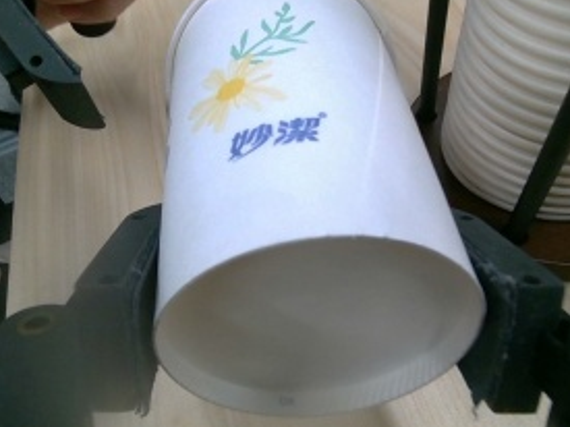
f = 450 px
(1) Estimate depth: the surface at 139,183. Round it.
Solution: 9 in, roughly.
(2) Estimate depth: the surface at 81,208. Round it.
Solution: 9 in, roughly.
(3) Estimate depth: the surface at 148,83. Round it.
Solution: 10 in, roughly.
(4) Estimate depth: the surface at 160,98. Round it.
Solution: 10 in, roughly.
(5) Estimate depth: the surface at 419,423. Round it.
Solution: 6 in, roughly.
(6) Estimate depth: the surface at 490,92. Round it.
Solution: 5 in, roughly.
